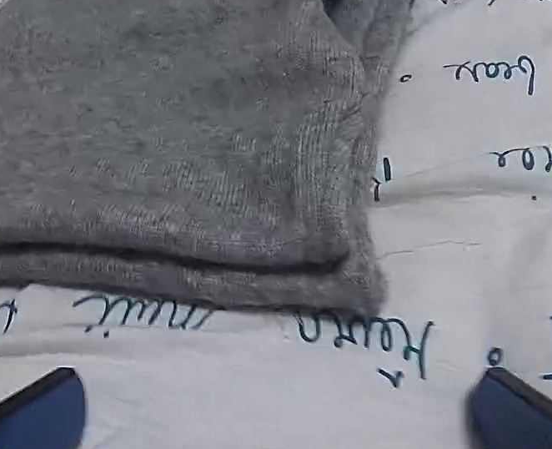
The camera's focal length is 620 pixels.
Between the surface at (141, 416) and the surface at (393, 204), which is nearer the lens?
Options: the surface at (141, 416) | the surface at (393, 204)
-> the surface at (141, 416)
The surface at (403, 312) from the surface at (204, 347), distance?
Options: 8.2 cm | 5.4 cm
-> 5.4 cm
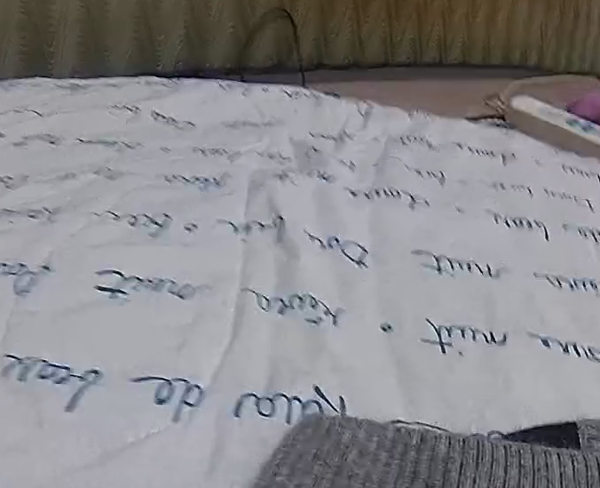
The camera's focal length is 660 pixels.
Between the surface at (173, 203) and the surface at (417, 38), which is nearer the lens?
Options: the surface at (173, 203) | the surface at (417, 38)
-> the surface at (173, 203)
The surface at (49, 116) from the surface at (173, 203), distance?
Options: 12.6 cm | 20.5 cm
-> 20.5 cm
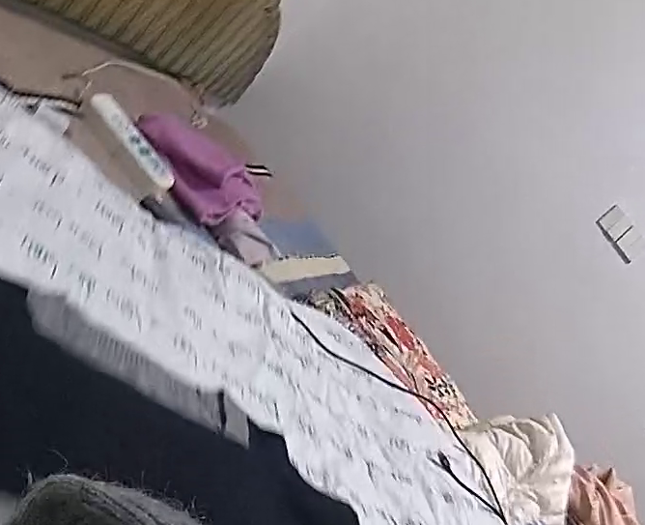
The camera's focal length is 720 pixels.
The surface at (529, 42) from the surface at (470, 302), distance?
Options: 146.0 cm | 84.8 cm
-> 84.8 cm
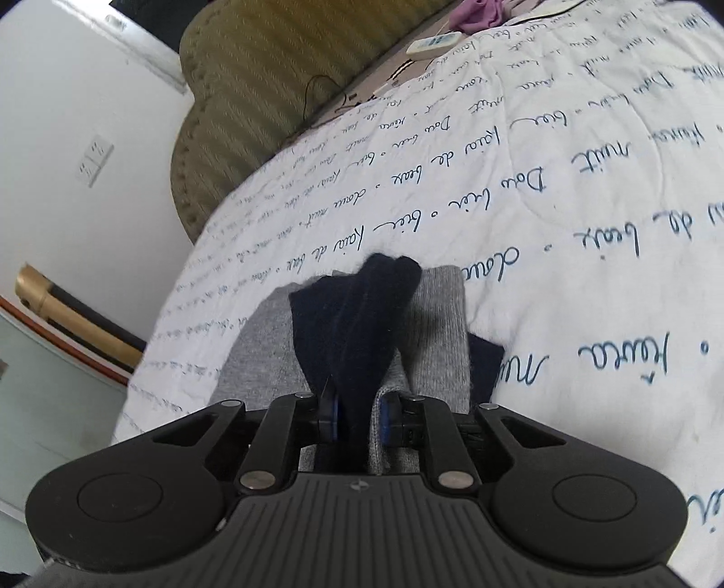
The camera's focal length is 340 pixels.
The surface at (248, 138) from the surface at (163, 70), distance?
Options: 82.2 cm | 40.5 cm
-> 40.5 cm
